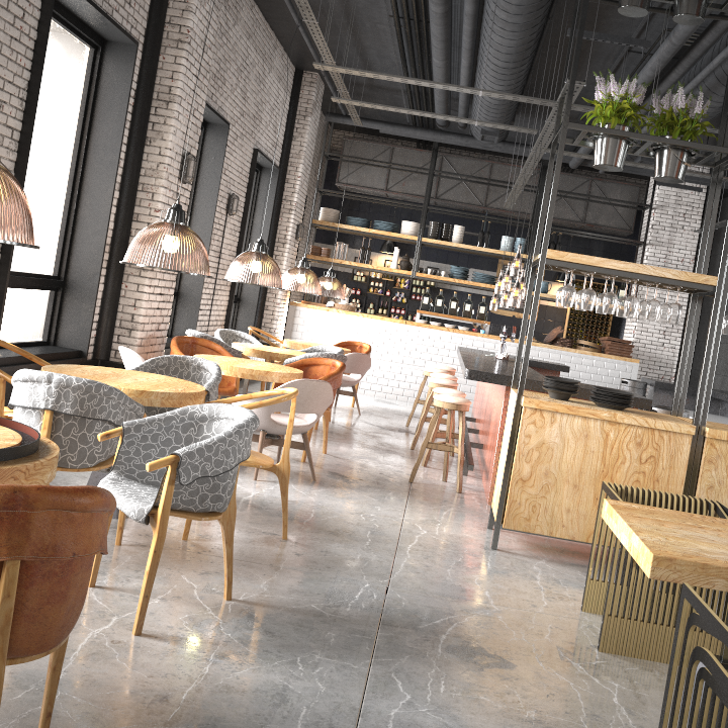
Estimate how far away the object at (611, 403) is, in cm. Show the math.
Edge pixels: (591, 401), (631, 405)
Actual size ≈ 27.6 cm
Size in pixels = √((631 - 591)² + (405 - 401)²) = 40 px
Focal length ≈ 900 px
Depth = focal length · actual size / size in pixels = 900 · 27.6 / 40 = 621.0 cm
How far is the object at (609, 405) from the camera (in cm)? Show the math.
Edge pixels: (592, 401), (630, 403)
Actual size ≈ 26.7 cm
Size in pixels = √((630 - 592)² + (403 - 401)²) = 38 px
Depth = focal length · actual size / size in pixels = 900 · 26.7 / 38 = 632.4 cm
